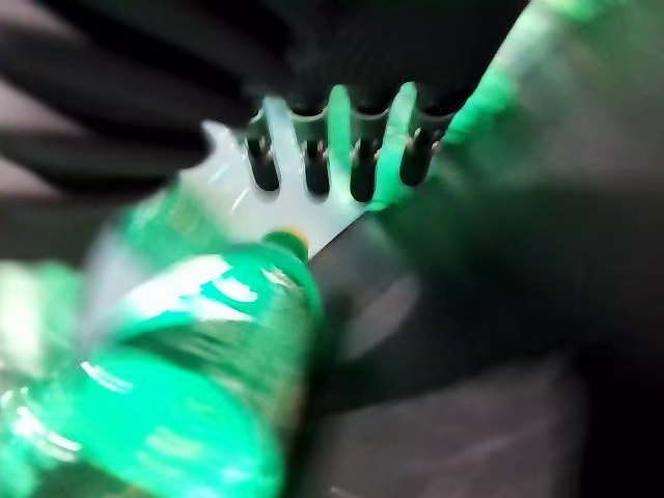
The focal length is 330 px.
Input: Checking: how far is the spot at pixel 529,74 from the spot at pixel 33,195 in millimeters? Leave out the unit.
Output: 220
Input: Work out how far the spot at pixel 437,218 is from the spot at pixel 483,53. Use millimeters. Leave out the unit.
Output: 116
Input: Depth to the spot at pixel 483,53, please. Use millimeters. Leave out the unit.
Output: 71
Input: What distance is the spot at pixel 332,81 from the camera at in millimeters? Leave out the unit.
Output: 73
Input: In terms of distance to the camera, which is greater: the spot at pixel 33,195 or the spot at pixel 529,74?
Output: spot at pixel 529,74
Input: Give the depth of the spot at pixel 438,234 relative to the camera. Use millimeters. Leave out the unit.
Output: 177
Input: Give an estimate of the distance between the spot at pixel 447,181 and the spot at pixel 332,81. Use millimeters. Leave out the unit.
Output: 131
Input: what is distance of the spot at pixel 447,181 to the camera
Use millimeters. Leave out the unit.
Output: 184
